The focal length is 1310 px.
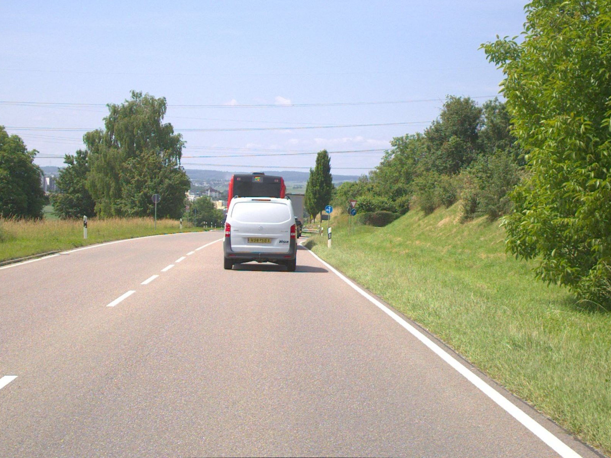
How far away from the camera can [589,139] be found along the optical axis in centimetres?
1933

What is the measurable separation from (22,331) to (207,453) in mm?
8163

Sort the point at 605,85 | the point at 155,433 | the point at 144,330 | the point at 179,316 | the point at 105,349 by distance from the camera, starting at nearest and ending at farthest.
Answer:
1. the point at 155,433
2. the point at 105,349
3. the point at 144,330
4. the point at 179,316
5. the point at 605,85

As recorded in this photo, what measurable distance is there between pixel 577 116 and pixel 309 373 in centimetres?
877

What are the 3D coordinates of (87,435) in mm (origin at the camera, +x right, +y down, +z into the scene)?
(-1459, 1372, 8738)

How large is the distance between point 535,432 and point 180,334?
284 inches

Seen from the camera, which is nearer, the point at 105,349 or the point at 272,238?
the point at 105,349

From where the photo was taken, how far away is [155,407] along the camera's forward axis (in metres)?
10.0

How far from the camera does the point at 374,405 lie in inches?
400

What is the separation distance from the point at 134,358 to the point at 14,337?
2.43m

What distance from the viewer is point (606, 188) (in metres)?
19.1

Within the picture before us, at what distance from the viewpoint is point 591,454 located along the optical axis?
8.26 meters

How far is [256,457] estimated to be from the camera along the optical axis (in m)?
8.03

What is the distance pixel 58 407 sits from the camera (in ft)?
32.3

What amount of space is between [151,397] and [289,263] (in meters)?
22.7

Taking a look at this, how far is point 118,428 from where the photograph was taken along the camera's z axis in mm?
9097

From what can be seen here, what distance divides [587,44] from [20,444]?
13.1 m

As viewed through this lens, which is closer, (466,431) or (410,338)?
(466,431)

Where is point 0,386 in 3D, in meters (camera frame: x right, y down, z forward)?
(-2.54, 1.30, 10.85)

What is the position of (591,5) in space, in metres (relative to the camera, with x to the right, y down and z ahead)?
(4.34, -3.38, 19.96)

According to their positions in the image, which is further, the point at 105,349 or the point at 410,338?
the point at 410,338

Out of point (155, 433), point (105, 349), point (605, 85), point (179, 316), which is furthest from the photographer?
point (605, 85)

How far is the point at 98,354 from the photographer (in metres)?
13.3
